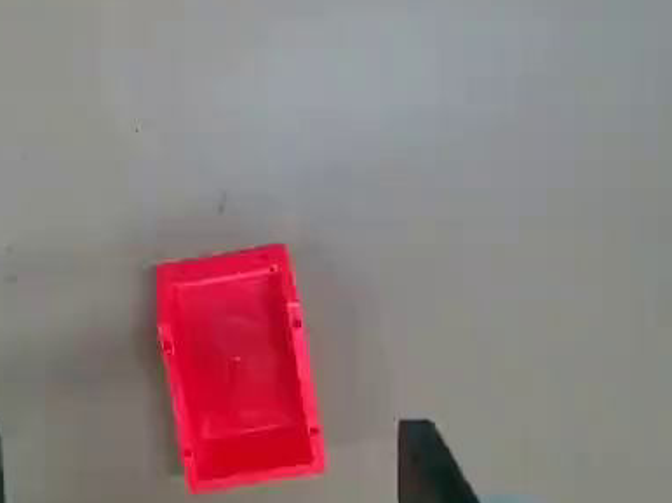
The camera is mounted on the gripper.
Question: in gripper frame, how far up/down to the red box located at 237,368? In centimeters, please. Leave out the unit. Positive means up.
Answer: -15.1

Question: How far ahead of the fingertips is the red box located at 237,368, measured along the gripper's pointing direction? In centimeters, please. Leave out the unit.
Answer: 42.2

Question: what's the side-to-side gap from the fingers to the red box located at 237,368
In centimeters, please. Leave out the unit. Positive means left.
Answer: -0.3

